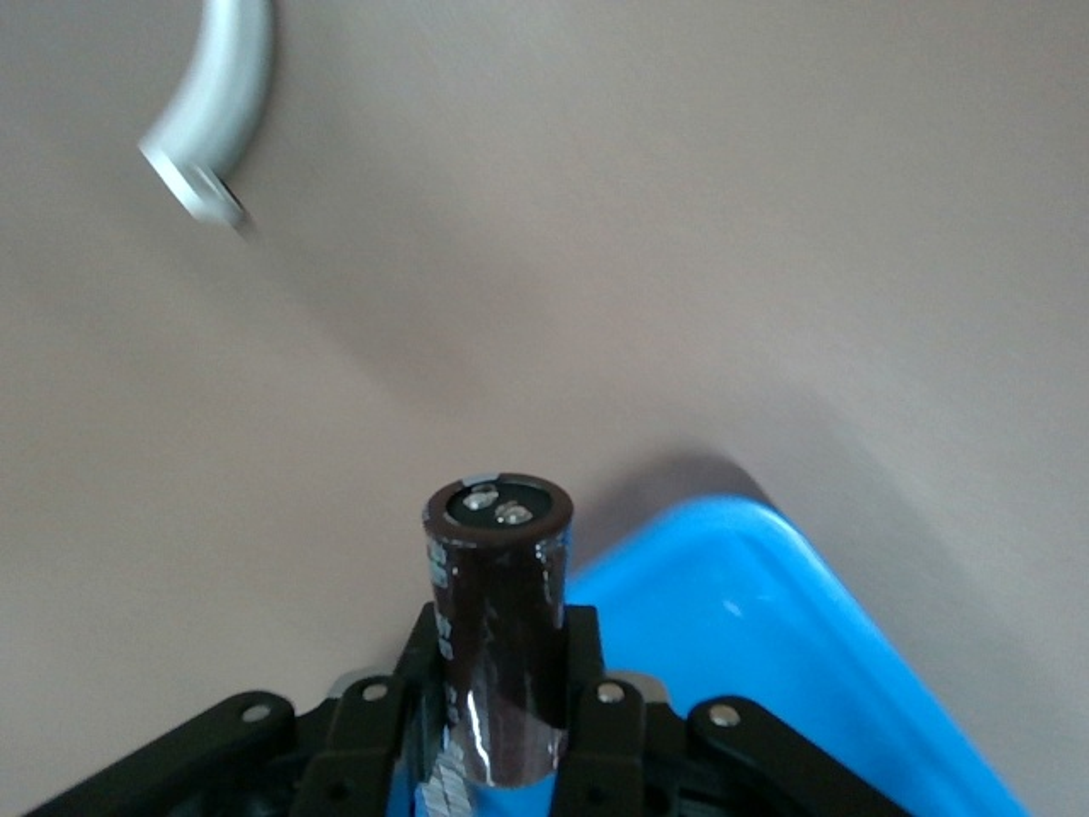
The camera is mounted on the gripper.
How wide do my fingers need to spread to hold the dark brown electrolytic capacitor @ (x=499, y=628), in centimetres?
I'd put it at 2.6 centimetres.
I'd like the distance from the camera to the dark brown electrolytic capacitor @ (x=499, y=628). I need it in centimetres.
Looks like 12.5 centimetres.
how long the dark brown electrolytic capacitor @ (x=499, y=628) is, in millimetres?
That's around 64 millimetres.
